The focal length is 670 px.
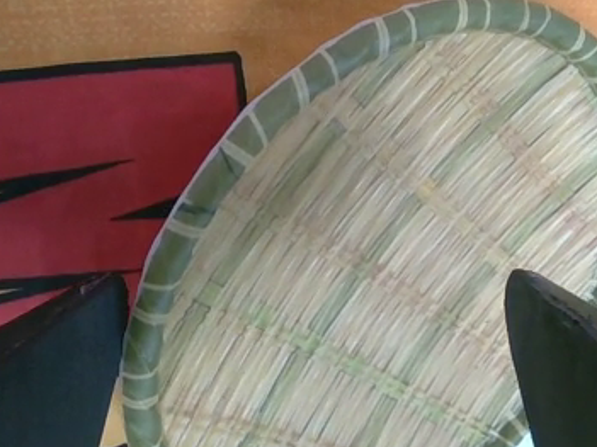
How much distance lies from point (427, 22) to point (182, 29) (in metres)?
0.05

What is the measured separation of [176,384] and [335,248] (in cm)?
5.4

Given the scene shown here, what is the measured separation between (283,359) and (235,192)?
56 millimetres

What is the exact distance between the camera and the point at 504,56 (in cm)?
17.0

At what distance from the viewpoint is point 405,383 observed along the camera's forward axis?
0.21 metres

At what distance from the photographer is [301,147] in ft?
0.52

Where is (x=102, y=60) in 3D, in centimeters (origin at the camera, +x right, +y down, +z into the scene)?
(-4.2, -3.5, 14.2)

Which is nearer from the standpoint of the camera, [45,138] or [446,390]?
[45,138]

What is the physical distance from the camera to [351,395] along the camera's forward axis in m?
0.20

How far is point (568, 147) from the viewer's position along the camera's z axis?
19.6 centimetres

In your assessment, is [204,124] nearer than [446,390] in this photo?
Yes

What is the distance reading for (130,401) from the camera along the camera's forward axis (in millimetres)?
149

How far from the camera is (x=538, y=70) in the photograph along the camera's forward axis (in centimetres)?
17.8

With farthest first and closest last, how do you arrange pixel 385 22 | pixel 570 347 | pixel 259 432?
pixel 259 432 → pixel 385 22 → pixel 570 347

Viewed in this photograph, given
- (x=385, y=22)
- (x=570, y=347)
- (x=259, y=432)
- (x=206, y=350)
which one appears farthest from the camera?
(x=259, y=432)

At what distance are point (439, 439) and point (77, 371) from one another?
147 mm

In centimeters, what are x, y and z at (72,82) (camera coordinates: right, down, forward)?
(-4.8, -3.0, 14.1)

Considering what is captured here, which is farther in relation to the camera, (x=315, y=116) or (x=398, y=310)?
(x=398, y=310)

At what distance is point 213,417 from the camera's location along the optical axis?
18.0 cm

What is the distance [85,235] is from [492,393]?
150 millimetres

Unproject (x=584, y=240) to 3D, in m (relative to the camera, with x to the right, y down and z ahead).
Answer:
(0.094, 0.006, 0.216)

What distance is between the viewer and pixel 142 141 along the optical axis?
15.3 cm
